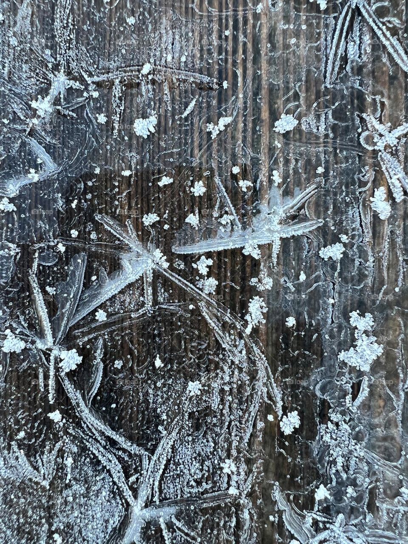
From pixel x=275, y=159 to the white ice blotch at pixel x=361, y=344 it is 54 mm.
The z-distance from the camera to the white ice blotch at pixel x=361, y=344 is 90 mm.
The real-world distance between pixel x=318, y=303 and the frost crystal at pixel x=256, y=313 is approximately 17 mm.
